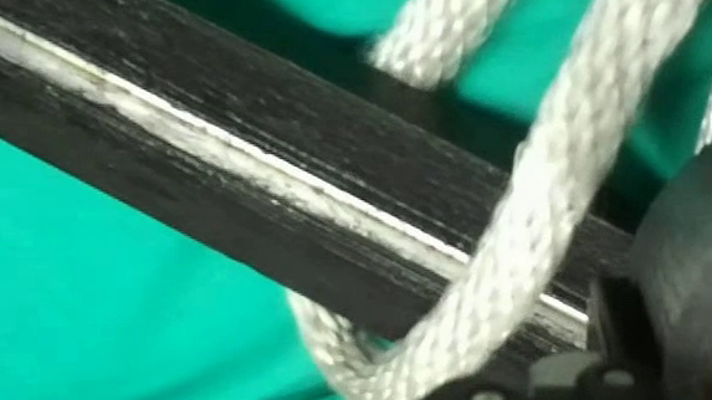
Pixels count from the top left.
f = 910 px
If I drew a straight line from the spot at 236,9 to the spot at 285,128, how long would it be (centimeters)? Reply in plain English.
They're about 3.3 centimetres apart.
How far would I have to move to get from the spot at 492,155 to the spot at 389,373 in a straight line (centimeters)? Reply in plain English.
Close to 6.6 centimetres.
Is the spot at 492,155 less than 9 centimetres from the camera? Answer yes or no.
No.
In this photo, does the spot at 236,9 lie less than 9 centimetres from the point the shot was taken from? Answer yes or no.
No.
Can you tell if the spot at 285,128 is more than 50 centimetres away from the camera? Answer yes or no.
No.
